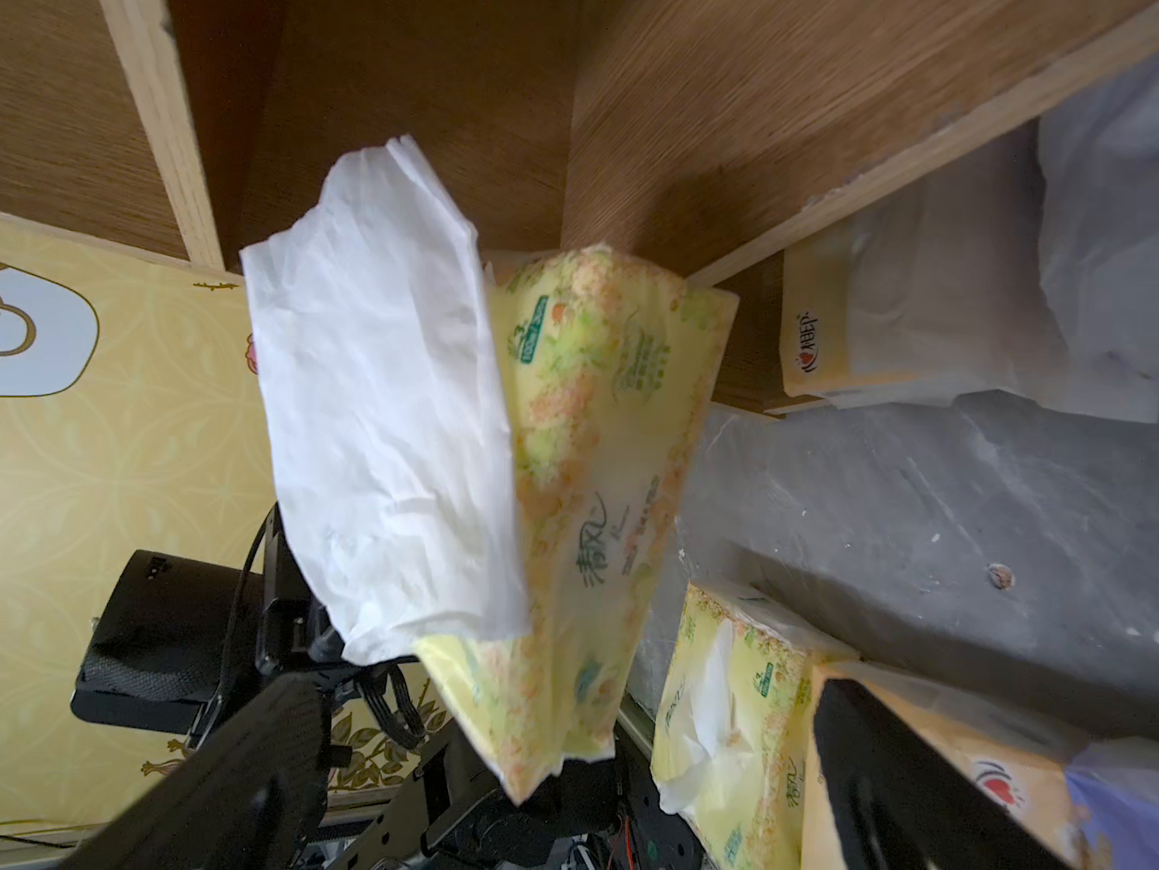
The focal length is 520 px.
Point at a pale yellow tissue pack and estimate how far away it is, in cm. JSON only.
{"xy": [569, 356], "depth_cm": 10.3}
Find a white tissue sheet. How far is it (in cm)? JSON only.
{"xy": [378, 373], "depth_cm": 10.9}
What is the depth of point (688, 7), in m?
0.209
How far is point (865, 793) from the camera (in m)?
0.082
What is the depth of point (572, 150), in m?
0.281
